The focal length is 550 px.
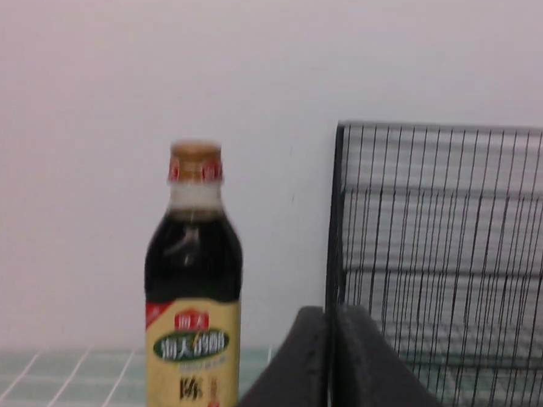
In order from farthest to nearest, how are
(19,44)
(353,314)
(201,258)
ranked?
(19,44)
(201,258)
(353,314)

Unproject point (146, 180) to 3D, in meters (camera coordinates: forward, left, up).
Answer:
(0.548, 0.120, 0.023)

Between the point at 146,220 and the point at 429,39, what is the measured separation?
0.325 m

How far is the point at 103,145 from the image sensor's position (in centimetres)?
53.8

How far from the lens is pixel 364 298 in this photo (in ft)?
1.895

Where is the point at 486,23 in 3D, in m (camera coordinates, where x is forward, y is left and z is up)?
(0.509, -0.203, 0.171)

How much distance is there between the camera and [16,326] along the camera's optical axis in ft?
1.923

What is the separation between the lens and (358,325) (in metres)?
0.102

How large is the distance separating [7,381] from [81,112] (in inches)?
10.10

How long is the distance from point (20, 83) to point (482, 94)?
1.421ft

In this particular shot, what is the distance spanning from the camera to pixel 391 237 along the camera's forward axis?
22.27 inches

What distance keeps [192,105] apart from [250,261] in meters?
0.167

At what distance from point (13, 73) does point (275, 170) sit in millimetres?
250

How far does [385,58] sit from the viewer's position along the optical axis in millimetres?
518

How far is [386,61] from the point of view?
0.519m

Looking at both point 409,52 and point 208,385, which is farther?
point 409,52

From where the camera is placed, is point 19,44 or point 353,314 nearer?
point 353,314

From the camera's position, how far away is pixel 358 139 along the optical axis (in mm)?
542

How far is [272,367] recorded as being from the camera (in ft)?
0.290

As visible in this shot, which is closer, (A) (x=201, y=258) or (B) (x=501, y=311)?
(A) (x=201, y=258)

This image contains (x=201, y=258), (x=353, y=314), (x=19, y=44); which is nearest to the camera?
(x=353, y=314)

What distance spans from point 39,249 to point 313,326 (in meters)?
0.519

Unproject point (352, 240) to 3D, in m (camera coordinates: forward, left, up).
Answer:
(0.567, -0.084, -0.038)
